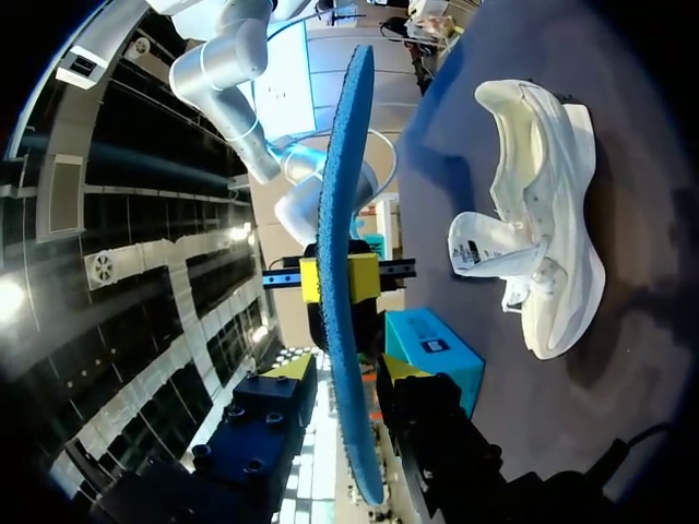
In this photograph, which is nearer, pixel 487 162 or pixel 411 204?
pixel 487 162

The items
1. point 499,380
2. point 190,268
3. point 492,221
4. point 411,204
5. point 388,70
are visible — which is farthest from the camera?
point 190,268

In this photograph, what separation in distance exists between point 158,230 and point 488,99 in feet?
18.210

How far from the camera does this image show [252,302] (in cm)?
719.6

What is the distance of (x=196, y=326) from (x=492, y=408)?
234.69 inches

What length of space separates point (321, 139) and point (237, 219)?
5882mm

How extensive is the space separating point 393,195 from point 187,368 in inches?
214.72

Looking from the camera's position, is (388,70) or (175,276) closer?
(388,70)

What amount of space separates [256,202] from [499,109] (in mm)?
2270

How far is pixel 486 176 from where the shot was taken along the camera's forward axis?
1.063ft

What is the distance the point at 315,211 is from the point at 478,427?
533 millimetres

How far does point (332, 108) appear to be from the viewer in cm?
176.8

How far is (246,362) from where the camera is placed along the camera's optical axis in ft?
21.091

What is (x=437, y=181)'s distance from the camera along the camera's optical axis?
1.774 ft

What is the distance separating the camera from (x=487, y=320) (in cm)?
36.2

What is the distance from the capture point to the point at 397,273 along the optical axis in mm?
193

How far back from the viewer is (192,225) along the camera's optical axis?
4.826 meters

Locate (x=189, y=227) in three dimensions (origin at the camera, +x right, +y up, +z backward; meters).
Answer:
(-3.922, 0.990, -4.699)

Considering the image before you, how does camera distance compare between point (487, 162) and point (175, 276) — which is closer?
point (487, 162)

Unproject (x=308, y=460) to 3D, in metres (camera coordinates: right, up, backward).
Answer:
(-0.998, -4.912, -4.305)

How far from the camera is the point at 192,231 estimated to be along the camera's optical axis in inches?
190.20

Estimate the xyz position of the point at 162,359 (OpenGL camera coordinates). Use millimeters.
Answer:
(-3802, -1891, -3309)

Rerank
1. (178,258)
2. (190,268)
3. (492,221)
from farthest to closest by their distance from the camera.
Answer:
(190,268) → (178,258) → (492,221)
